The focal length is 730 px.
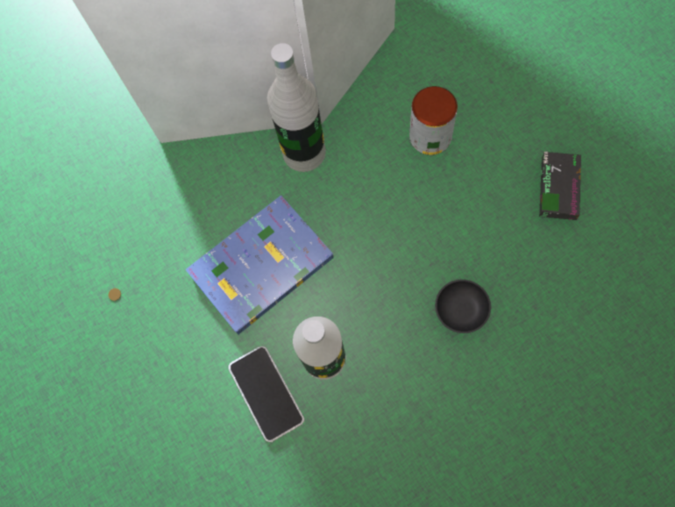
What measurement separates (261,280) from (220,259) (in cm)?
8.0

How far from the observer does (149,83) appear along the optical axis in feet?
3.715

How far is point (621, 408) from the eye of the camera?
3.655 feet

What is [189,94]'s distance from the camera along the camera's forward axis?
117.2 centimetres

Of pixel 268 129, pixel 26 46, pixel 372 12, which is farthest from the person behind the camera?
pixel 26 46

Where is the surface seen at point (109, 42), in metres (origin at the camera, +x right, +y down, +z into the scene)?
(-0.321, -0.297, 1.027)

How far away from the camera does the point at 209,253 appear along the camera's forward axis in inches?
47.71

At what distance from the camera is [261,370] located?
3.797 ft

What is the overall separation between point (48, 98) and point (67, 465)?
2.181 feet

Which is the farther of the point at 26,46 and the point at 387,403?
the point at 26,46

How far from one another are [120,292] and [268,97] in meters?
0.414

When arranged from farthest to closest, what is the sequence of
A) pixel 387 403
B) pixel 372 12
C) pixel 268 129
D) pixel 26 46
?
1. pixel 26 46
2. pixel 268 129
3. pixel 372 12
4. pixel 387 403

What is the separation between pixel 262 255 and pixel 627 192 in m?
0.622

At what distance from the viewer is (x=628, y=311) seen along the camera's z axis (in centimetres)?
116.1

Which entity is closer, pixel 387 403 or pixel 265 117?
pixel 387 403

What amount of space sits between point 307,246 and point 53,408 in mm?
482

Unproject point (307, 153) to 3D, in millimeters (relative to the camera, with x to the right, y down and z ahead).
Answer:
(-50, -167, 1211)

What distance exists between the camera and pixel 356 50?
125.0cm

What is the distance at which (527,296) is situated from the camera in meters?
1.179

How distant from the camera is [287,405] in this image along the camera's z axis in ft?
3.730

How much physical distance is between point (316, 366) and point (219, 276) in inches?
10.11

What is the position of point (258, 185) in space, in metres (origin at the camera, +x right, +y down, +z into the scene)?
(-0.138, -0.118, 1.271)
